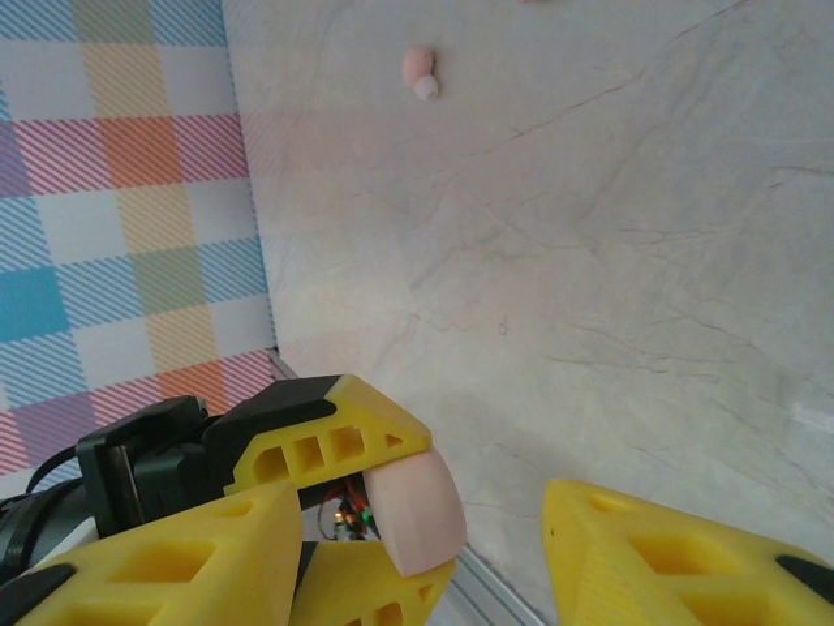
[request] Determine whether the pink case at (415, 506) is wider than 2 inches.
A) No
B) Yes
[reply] A)
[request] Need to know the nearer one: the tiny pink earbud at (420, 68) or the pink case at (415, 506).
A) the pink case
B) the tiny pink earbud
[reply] A)
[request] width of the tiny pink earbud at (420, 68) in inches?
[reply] 0.6 inches
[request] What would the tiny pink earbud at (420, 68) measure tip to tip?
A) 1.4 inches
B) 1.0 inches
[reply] B)
